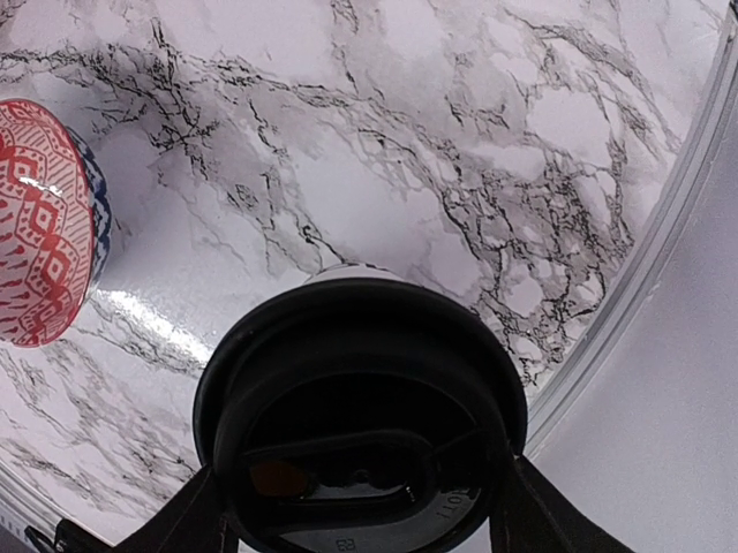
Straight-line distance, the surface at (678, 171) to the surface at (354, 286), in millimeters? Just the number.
242
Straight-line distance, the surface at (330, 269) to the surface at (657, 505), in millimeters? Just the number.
235
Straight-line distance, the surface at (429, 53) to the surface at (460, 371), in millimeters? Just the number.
163
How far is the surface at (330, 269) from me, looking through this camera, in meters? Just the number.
0.196
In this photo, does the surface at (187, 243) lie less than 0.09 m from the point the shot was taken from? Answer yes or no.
no
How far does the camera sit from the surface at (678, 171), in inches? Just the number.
7.6
